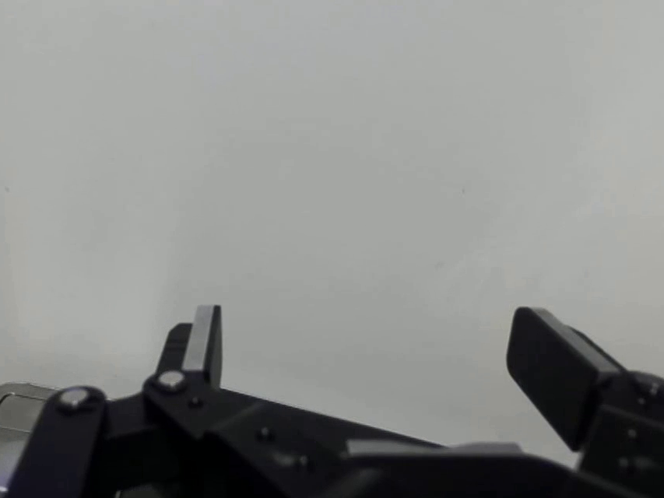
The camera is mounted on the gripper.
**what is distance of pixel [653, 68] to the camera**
0.284 meters.

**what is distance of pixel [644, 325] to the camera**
0.327 meters.

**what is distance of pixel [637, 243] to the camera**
0.311 meters.

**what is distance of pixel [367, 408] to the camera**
0.317 meters.

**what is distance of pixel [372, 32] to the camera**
0.258 meters.

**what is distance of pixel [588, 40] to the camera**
0.275 meters.

